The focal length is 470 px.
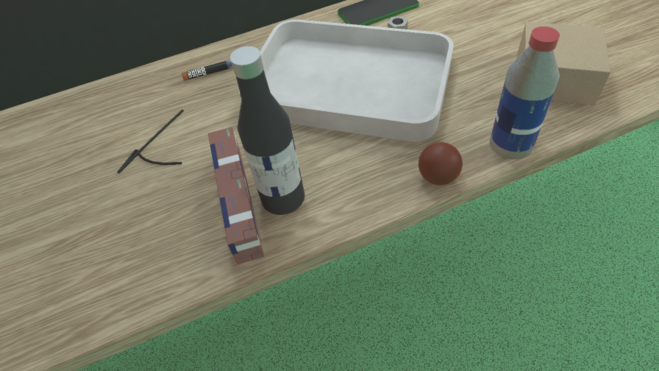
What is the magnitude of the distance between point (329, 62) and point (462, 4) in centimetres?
29.7

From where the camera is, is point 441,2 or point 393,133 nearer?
point 393,133

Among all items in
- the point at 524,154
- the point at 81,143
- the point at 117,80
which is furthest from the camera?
the point at 117,80

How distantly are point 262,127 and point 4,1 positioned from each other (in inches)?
27.16

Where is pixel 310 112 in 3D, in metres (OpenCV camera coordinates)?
(-0.029, -0.108, 0.702)

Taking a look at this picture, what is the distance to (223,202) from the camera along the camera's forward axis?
1.927ft

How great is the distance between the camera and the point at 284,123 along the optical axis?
52.6cm

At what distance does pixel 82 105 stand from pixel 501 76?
69.8 cm

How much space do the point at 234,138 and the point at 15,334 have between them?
0.352 m

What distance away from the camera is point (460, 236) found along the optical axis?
1466 millimetres

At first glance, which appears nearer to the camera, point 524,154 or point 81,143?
point 524,154

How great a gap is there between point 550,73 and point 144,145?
57.1cm

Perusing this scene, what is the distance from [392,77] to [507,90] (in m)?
0.233

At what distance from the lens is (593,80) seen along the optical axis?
0.672 m

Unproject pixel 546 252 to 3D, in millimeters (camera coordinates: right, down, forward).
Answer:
(645, 197, 1408)

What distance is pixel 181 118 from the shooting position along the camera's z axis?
0.763m

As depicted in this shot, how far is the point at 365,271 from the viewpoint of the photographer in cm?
141.8

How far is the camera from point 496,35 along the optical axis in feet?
2.718

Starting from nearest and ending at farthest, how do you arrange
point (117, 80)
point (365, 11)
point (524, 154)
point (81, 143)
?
point (524, 154) < point (81, 143) < point (117, 80) < point (365, 11)

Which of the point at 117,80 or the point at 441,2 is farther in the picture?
the point at 441,2

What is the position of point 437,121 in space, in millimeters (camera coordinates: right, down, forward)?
(157, -93, 688)

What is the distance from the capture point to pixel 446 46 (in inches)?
30.70

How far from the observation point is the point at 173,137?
2.421 ft
